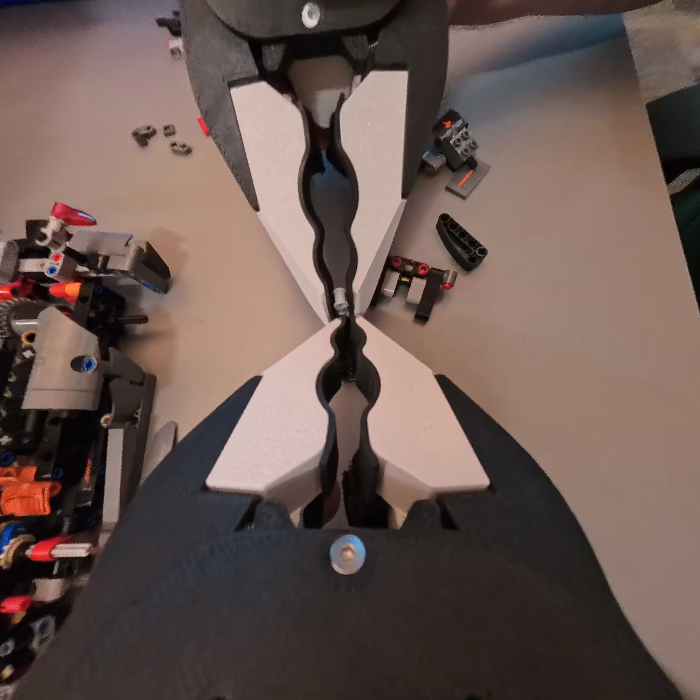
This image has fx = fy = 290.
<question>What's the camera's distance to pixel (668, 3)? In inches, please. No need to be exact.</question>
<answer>That's 50 inches.</answer>
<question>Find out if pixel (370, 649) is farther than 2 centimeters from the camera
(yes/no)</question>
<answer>Yes.</answer>
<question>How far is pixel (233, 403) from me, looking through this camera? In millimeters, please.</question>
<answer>Pixel (233, 403) sits about 84 millimeters away.</answer>
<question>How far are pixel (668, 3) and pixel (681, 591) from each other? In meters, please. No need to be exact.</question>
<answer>It comes to 2.33 meters.</answer>
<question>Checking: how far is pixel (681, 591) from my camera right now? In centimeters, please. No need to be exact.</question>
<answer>That's 14 centimeters.</answer>
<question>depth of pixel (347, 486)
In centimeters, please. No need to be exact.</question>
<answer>Roughly 15 centimeters from the viewpoint.</answer>
